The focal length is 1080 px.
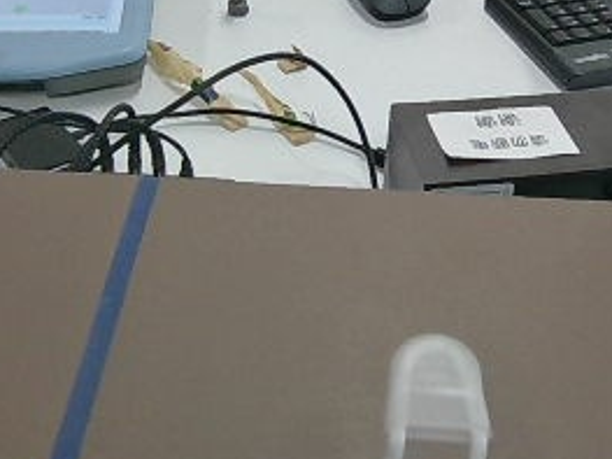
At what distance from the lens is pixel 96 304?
0.459 metres

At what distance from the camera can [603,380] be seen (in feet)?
1.424

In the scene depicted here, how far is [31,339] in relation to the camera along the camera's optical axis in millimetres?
444

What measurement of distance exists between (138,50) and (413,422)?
0.572 meters

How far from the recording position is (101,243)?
48.7cm

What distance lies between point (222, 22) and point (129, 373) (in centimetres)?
46.2

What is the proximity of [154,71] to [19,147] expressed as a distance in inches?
5.06

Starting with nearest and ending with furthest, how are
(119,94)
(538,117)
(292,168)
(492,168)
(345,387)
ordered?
(345,387), (492,168), (538,117), (292,168), (119,94)

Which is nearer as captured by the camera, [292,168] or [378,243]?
[378,243]

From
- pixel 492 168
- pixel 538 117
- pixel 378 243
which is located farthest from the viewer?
pixel 538 117

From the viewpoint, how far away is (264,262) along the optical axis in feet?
1.576

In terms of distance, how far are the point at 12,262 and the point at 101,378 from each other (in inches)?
3.13

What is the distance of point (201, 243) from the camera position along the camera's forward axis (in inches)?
19.23

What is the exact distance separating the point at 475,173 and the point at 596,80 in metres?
0.236

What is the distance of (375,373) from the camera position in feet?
1.426

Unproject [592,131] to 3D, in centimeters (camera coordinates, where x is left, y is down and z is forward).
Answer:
(-17.0, -5.8, 62.9)

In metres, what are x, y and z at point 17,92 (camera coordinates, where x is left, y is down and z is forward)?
(0.197, -0.095, 0.744)

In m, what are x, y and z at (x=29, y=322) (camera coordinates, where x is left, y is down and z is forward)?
(0.112, 0.037, 0.450)

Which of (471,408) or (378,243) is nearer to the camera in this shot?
(471,408)

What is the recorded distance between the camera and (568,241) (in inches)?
19.56

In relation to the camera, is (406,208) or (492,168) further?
(492,168)

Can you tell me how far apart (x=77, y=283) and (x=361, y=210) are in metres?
0.133

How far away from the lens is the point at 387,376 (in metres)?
0.433
